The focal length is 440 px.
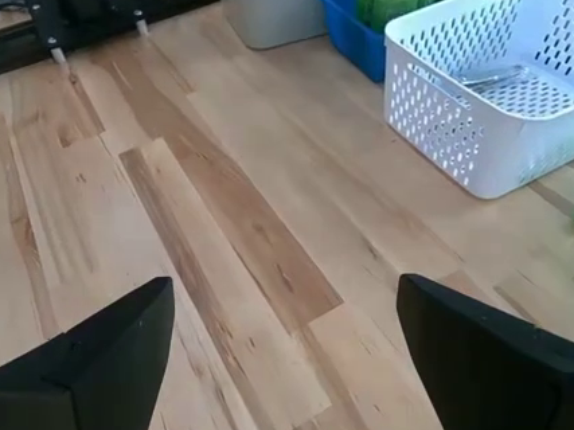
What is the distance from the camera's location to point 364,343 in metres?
0.275

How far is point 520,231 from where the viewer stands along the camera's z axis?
0.326 m

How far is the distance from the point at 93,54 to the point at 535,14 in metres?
0.469

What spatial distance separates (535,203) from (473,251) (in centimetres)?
7.1

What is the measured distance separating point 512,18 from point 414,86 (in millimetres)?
163

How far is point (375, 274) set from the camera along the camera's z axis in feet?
1.003

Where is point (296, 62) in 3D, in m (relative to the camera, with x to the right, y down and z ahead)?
(0.009, -0.166, 0.477)

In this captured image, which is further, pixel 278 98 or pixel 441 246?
pixel 278 98

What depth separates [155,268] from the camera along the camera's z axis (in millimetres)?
312

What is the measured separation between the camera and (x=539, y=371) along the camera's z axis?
0.065 metres

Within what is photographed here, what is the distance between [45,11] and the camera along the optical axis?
49.0cm

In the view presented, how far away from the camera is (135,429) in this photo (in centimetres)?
7.8

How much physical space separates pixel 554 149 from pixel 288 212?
194mm

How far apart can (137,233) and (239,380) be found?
14.3 centimetres

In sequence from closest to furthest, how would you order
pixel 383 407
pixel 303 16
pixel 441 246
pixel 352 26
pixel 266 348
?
pixel 383 407 < pixel 266 348 < pixel 441 246 < pixel 352 26 < pixel 303 16

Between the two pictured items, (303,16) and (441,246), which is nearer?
(441,246)

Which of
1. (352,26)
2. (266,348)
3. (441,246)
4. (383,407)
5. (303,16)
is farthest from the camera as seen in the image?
(303,16)

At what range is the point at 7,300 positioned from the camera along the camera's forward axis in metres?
0.296

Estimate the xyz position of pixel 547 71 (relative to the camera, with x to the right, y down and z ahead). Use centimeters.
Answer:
(24.9, -13.8, 43.8)

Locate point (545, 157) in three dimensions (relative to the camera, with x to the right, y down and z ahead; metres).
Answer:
(0.185, -0.041, 0.330)

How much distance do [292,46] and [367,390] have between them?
1.252 feet

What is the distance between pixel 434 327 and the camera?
9.1 cm

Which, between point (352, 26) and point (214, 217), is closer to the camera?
point (214, 217)
